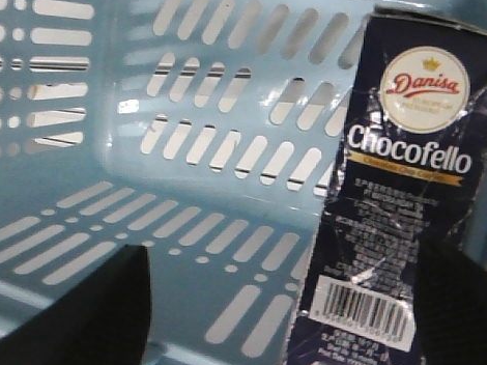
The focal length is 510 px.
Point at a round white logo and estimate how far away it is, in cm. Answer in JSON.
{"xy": [414, 71], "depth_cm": 12.3}
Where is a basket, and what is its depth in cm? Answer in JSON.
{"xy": [151, 73], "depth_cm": 33.2}
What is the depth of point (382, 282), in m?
0.140
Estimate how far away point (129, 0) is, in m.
0.324
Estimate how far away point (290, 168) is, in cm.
30.8
